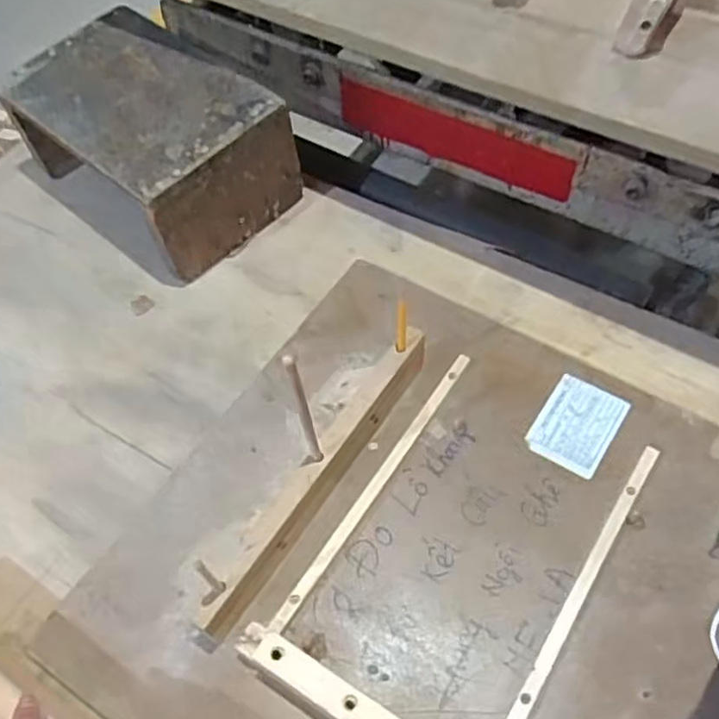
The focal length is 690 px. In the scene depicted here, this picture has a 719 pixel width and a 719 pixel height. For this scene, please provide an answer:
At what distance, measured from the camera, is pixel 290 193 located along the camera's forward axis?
0.933m

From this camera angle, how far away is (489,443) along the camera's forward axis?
71.9cm

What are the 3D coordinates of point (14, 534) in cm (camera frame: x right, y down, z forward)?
(-35.4, 17.9, 68.8)

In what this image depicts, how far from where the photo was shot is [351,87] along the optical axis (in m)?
0.955

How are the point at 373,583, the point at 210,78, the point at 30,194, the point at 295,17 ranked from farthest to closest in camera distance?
1. the point at 30,194
2. the point at 210,78
3. the point at 295,17
4. the point at 373,583

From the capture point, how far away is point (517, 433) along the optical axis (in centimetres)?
72.6

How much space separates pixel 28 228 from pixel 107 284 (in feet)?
0.523

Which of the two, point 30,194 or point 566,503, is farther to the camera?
point 30,194

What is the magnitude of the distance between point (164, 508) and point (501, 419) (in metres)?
0.363

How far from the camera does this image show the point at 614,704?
0.569m

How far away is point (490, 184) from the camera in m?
0.949

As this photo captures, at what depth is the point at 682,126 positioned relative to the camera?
0.625 m

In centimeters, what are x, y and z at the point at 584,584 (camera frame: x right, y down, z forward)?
(20.7, 20.7, 61.8)

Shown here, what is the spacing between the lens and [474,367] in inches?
30.23

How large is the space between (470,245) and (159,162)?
0.388 m

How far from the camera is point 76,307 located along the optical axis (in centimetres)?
86.5

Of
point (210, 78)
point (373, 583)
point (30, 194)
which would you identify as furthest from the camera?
point (30, 194)

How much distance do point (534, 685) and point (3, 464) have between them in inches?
23.19

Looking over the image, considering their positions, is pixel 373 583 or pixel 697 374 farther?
pixel 697 374

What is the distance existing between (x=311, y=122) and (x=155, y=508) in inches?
24.73

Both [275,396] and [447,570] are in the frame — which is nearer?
[447,570]

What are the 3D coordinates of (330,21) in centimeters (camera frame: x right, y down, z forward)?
(-2.9, -33.6, 73.3)

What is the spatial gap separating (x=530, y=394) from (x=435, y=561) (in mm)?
220
